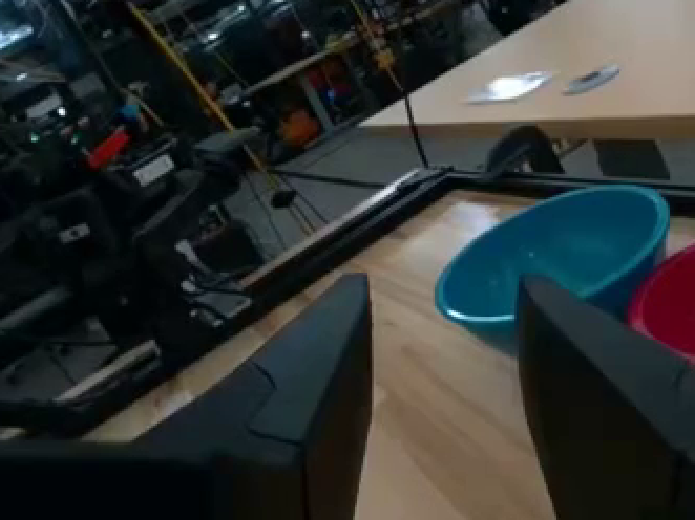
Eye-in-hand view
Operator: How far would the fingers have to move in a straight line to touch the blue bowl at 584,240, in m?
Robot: 0.376 meters
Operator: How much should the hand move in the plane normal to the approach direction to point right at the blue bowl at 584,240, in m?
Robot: right: 0.133 meters, down: 0.142 meters
